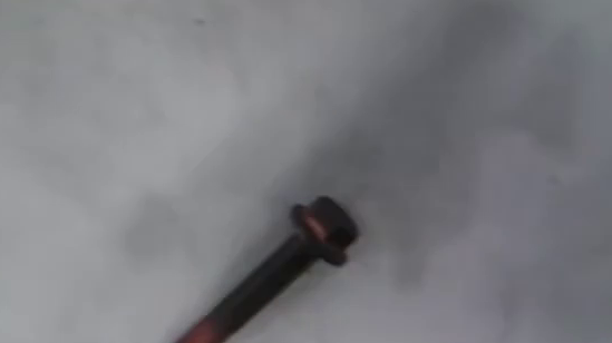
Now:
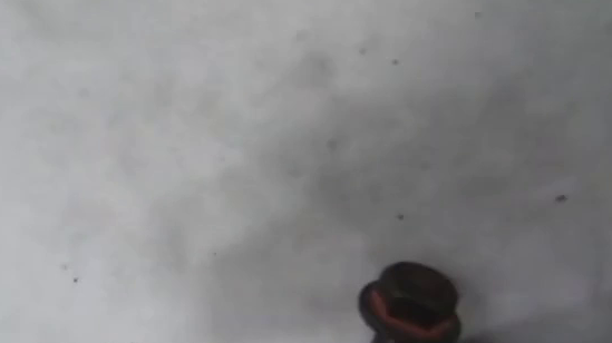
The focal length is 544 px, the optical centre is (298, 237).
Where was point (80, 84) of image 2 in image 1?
out of view
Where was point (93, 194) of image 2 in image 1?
out of view
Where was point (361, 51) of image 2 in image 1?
out of view
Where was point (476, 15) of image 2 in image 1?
out of view
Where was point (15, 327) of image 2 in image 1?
out of view
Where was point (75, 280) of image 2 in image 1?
out of view
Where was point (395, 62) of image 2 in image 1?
out of view
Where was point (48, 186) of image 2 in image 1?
out of view
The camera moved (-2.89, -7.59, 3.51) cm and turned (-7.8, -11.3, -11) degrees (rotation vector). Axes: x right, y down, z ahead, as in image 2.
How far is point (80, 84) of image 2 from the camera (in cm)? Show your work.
Same point in image 1: out of view, so can't triangulate
Depth ≈ 12.6 cm
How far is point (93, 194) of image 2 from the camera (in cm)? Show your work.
Same point in image 1: out of view, so can't triangulate
Depth ≈ 13.6 cm
